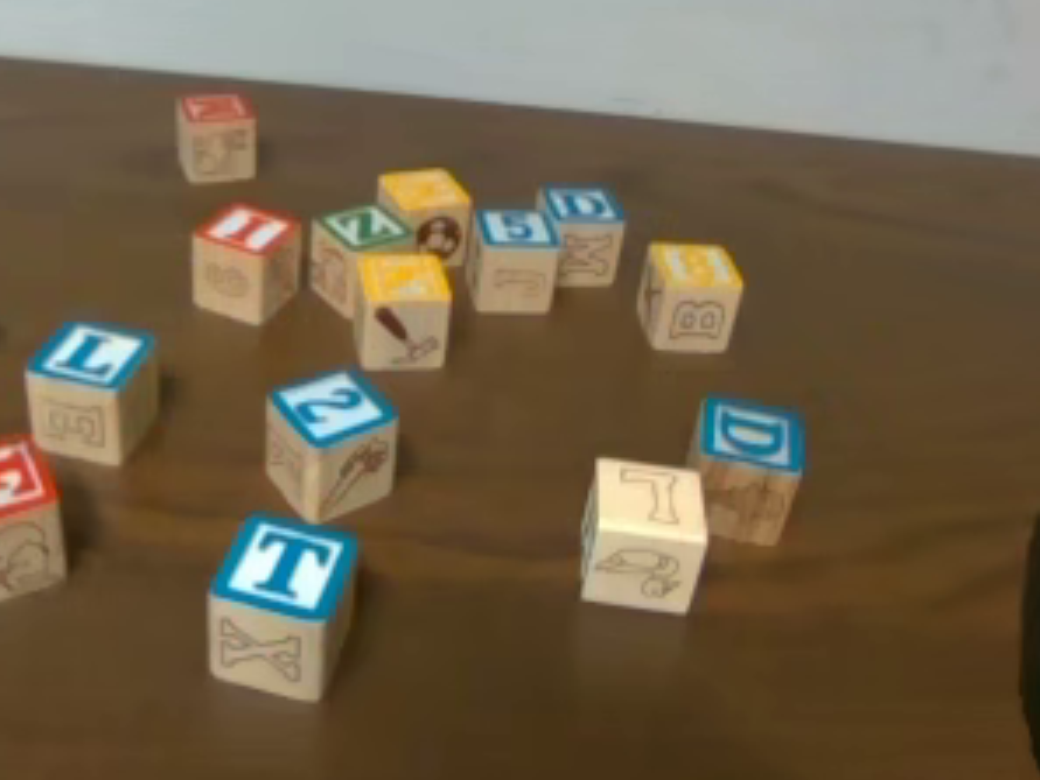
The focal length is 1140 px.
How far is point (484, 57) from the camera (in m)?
0.61
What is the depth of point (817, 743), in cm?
29.2
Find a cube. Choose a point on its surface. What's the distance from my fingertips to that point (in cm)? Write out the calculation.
Where the fingertips would meet: pixel (441, 691), depth ≈ 9.5 cm
Cube: pixel (281, 599), depth ≈ 27.3 cm
Ahead = object depth − fingertip depth = 27.3 − 9.5 = 17.8 cm
Right of the fingertips ≈ -3.9 cm
Down from the fingertips ≈ 4.4 cm
Straight-line distance = √(ahead² + right² + down²) = √(17.8² + (-3.9)² + 4.4²) = 18.7 cm
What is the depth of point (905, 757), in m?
0.29
